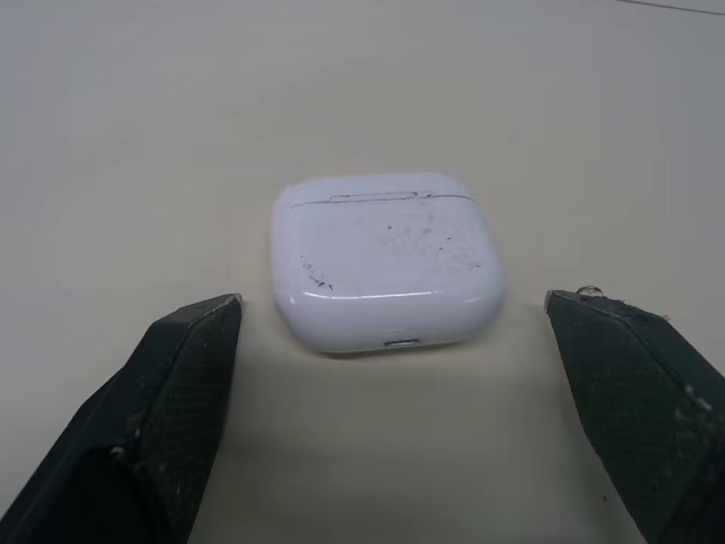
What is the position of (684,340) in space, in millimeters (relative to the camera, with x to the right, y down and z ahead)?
(49, 10, 67)

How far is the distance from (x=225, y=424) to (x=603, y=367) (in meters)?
0.072

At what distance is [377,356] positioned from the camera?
100 millimetres

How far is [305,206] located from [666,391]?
73 mm

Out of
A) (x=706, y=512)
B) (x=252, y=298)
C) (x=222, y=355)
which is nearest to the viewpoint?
(x=706, y=512)

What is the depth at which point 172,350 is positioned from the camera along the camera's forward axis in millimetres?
67

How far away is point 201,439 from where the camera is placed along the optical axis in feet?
0.238

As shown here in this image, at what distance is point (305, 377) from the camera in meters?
0.097

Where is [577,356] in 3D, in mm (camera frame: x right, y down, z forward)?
(41, 16, 85)

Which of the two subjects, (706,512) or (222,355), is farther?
(222,355)

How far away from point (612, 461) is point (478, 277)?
39 millimetres

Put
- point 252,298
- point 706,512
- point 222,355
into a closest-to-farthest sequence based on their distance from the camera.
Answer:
1. point 706,512
2. point 222,355
3. point 252,298

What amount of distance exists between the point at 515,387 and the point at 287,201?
0.215ft

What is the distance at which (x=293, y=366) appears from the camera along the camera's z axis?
9.8 cm

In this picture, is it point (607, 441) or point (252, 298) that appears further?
point (252, 298)

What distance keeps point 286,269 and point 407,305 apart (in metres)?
0.025

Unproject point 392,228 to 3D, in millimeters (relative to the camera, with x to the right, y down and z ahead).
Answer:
(6, -9, 96)

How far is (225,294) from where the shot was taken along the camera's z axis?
0.103m

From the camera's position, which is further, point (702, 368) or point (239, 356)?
point (239, 356)

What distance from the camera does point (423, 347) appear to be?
102 millimetres

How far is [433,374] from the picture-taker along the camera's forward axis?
99mm

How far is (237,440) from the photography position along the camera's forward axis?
0.088m
